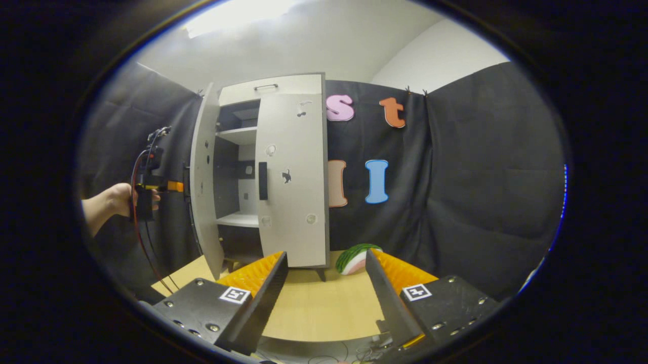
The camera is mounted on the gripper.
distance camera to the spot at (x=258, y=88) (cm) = 58.6
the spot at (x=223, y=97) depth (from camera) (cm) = 56.9
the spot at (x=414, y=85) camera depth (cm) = 114.2
